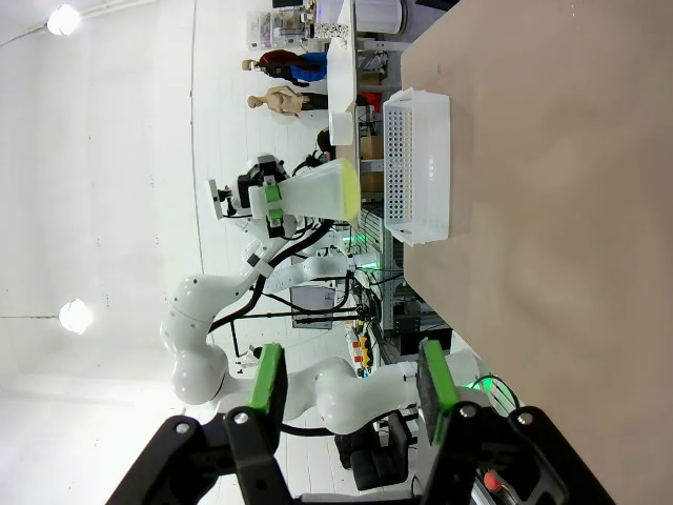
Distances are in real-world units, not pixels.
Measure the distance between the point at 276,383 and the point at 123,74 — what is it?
4707 mm

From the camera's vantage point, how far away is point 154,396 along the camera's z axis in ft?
11.535

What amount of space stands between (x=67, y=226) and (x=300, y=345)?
10.391 ft

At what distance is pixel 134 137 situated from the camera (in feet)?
12.266

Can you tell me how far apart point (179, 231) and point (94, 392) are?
2.097 meters

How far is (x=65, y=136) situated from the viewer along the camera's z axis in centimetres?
351.0

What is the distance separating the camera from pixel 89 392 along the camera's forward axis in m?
3.339

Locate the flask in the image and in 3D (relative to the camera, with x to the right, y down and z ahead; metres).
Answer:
(321, 194), at (-0.030, -0.100, 0.600)

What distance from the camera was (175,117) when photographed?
3.799 metres

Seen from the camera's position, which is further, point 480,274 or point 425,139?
point 425,139

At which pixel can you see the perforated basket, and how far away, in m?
[417, 162], 0.641 m

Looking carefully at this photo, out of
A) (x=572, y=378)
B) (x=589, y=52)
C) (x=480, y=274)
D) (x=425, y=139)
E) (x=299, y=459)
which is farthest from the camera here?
(x=299, y=459)

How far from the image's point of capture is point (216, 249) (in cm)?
425.0

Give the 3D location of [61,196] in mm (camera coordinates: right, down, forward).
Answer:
(-3332, -729, 3660)

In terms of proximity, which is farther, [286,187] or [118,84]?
[118,84]

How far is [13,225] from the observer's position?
348.9 centimetres

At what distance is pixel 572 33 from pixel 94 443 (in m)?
3.986

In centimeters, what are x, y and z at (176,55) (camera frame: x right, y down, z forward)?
(-185.6, -228.5, 361.7)

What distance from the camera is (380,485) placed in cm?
223.1
